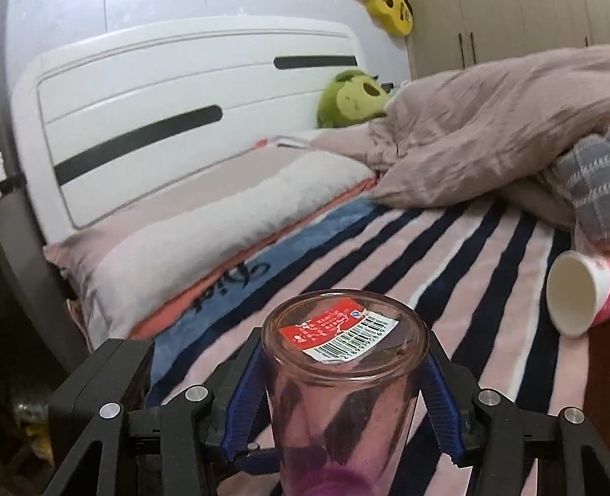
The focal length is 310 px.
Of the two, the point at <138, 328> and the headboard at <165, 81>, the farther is the headboard at <165, 81>.
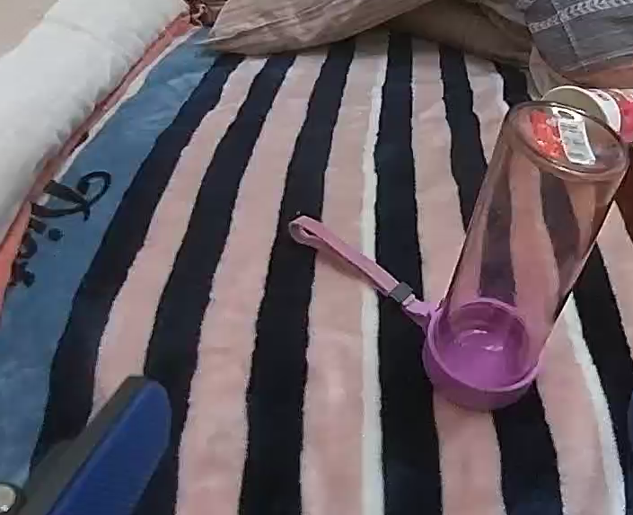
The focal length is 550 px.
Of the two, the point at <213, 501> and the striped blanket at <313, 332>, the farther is the striped blanket at <313, 332>.
